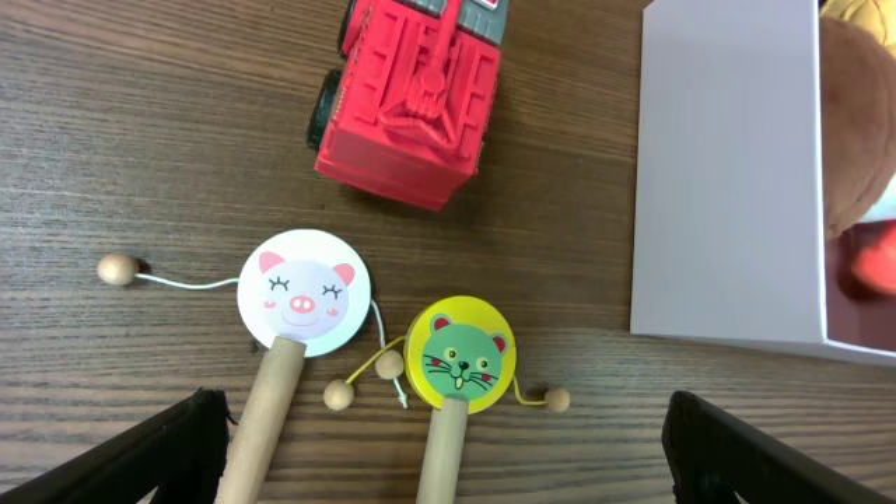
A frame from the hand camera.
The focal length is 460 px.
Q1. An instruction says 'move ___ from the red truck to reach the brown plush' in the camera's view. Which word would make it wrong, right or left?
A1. left

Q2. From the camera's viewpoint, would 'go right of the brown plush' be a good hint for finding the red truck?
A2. no

